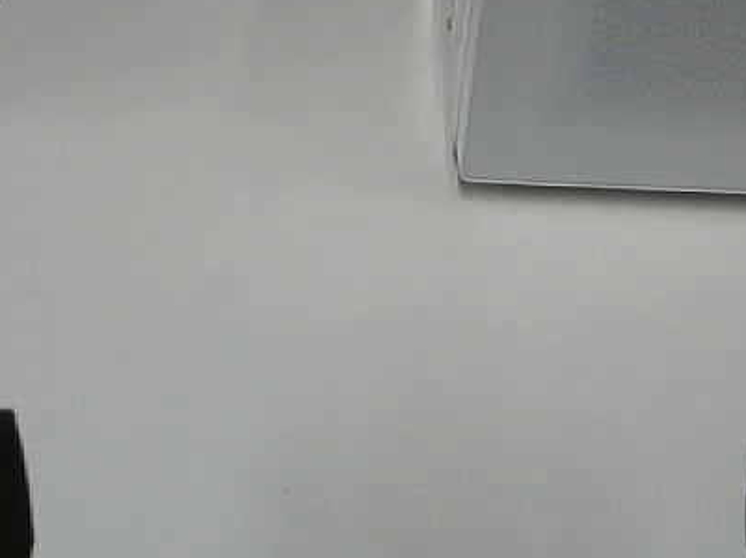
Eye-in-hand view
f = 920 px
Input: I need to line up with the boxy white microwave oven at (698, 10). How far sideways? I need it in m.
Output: 0.146 meters right
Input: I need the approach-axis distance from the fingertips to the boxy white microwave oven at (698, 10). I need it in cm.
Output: 33.5 centimeters
